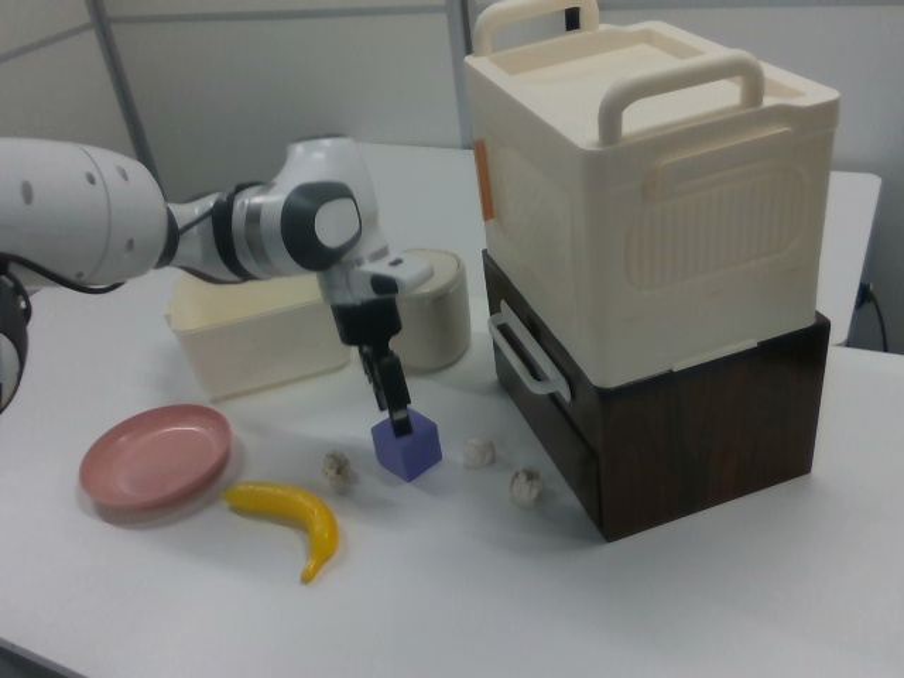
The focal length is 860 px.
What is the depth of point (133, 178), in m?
0.646
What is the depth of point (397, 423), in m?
0.970
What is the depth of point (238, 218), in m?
0.845
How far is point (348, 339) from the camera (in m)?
0.964
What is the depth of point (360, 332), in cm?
95.4
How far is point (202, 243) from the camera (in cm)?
86.6
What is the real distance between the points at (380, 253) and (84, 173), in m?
0.376
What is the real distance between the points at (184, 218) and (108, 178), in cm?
22.7
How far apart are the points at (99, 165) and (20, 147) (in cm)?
5.5
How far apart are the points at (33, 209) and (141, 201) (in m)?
0.088
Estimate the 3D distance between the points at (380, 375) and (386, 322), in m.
0.062
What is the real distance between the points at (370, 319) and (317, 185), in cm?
17.0
